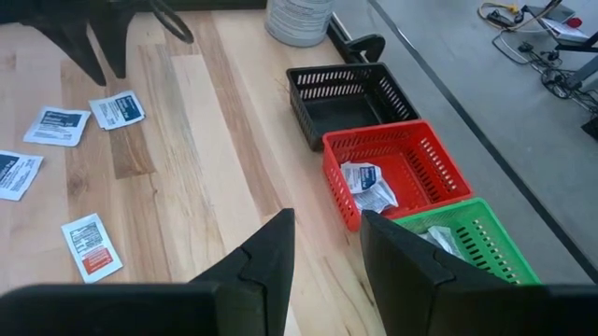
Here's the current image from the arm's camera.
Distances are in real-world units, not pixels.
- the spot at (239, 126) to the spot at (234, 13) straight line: 10 in
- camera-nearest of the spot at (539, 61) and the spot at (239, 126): the spot at (239, 126)
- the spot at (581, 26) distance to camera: 109 in
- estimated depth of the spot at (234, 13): 20 in
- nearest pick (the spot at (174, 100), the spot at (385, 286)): the spot at (385, 286)
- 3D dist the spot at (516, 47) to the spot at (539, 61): 9 in
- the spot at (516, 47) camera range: 104 in
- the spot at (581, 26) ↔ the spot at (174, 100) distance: 151 in
